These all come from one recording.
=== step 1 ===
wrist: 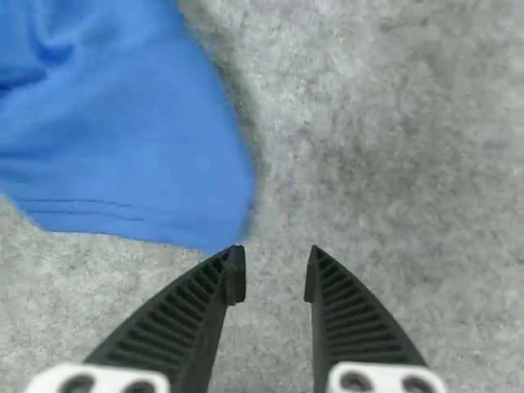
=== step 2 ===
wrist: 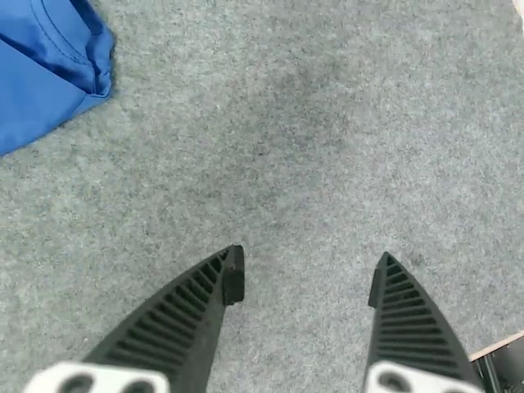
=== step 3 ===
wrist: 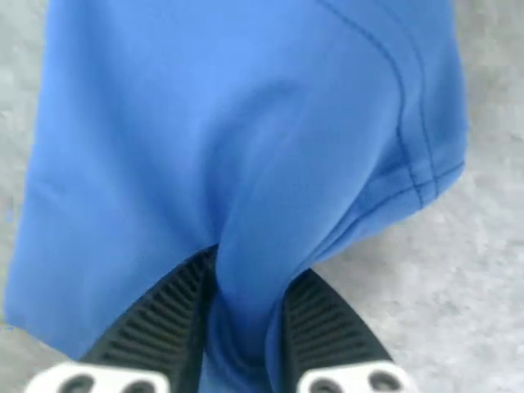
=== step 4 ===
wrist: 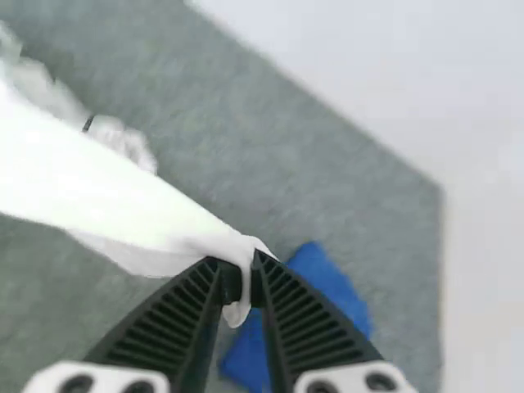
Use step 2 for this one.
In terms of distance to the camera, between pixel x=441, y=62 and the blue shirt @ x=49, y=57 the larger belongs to pixel x=441, y=62.
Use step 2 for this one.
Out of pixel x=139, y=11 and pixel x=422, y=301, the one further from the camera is pixel x=139, y=11.
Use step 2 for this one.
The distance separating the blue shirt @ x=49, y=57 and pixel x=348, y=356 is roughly 337 millimetres.
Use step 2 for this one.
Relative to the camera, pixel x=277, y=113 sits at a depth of 320 millimetres.
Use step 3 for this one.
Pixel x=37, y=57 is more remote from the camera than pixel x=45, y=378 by 54 millimetres.
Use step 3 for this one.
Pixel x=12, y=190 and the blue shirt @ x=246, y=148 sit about 88 millimetres from each other.
